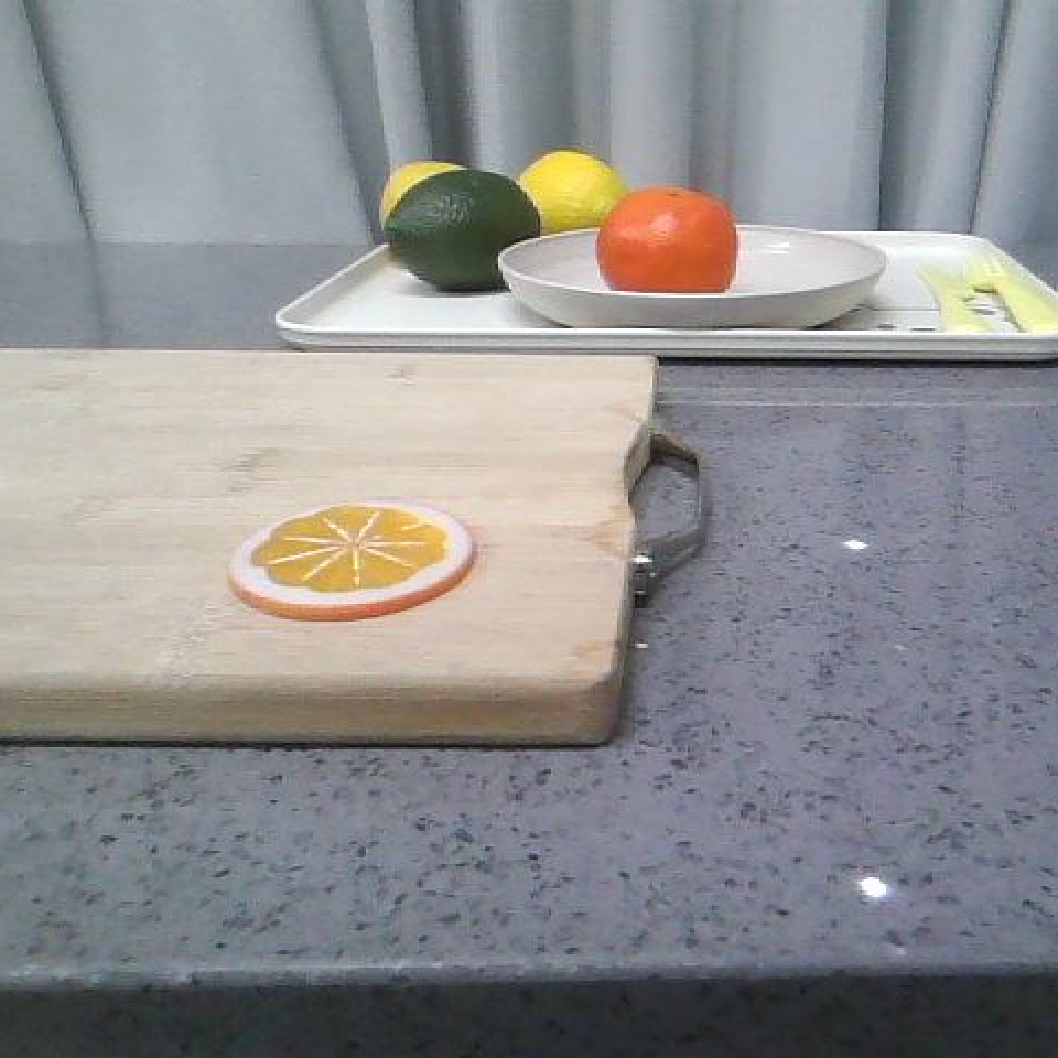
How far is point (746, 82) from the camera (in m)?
0.76
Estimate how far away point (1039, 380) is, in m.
0.48
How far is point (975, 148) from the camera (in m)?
0.74
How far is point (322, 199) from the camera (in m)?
0.74
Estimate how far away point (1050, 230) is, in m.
0.78
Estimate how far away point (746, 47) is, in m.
0.76
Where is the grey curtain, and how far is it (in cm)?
(102, 122), 74.4 cm
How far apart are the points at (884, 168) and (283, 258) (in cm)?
43.3
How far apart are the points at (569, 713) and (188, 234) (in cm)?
67.9
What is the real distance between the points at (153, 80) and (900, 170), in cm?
51.9
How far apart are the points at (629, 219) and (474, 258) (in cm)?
10.4
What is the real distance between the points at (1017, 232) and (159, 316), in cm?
62.3
